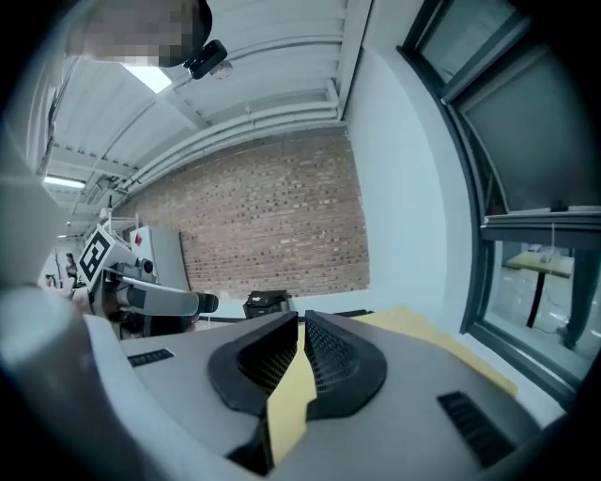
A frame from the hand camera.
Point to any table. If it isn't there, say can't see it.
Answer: <423, 331>
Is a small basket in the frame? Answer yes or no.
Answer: No.
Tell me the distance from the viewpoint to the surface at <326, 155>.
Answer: 169cm.
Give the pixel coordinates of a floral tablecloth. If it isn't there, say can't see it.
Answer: can't see it
